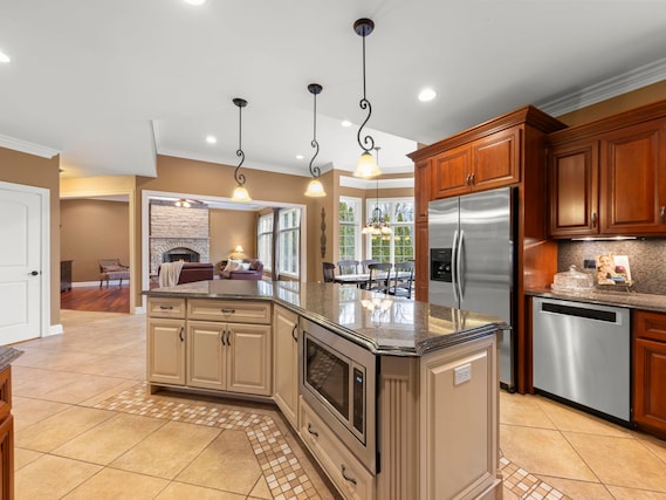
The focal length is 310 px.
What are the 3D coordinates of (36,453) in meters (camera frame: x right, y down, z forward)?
(-1.78, 1.23, 1.98)

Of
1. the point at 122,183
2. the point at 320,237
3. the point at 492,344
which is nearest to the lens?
the point at 492,344

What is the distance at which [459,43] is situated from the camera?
2.19 m

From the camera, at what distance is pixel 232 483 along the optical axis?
66.7 inches

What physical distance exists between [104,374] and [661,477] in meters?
4.36

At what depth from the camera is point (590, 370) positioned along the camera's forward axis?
2.20m

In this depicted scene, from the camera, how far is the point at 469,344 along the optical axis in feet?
4.47

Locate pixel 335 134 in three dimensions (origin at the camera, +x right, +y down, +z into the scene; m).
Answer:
(0.05, -1.90, 5.15)

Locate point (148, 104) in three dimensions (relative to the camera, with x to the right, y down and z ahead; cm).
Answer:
(-189, -149, 332)

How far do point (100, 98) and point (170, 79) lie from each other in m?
0.93

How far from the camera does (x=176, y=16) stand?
2.03m

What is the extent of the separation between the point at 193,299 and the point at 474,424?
212 centimetres

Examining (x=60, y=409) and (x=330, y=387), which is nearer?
(x=330, y=387)

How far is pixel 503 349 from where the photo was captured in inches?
105

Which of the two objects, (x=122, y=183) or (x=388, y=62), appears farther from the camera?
(x=122, y=183)

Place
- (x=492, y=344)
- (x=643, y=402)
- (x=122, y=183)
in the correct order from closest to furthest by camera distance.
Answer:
1. (x=492, y=344)
2. (x=643, y=402)
3. (x=122, y=183)

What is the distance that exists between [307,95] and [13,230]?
435cm

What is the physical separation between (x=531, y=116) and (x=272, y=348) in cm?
284

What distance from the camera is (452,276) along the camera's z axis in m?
3.04

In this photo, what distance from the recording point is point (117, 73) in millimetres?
2719

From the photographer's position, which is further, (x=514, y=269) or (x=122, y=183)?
(x=122, y=183)

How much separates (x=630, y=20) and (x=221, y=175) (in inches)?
243

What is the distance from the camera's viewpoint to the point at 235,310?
243 centimetres
